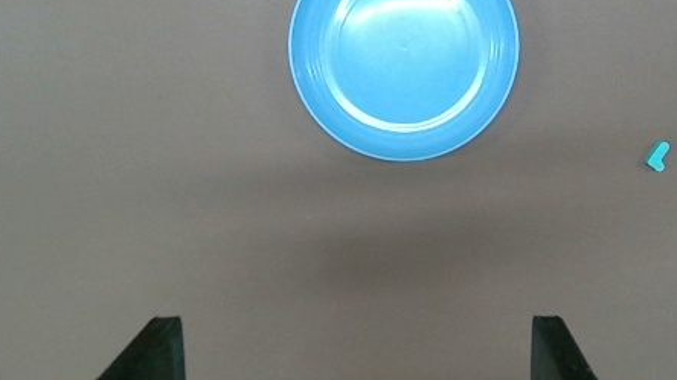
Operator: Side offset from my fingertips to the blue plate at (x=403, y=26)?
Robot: right: 16 mm
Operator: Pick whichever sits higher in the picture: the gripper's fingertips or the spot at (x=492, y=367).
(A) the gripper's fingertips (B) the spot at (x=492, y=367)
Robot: A
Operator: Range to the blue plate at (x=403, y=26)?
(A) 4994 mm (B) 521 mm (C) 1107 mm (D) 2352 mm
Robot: B
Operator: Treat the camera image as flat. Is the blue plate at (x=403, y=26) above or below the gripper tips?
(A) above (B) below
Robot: A
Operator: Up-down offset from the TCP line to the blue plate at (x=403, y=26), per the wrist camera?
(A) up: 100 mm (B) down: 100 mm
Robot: A
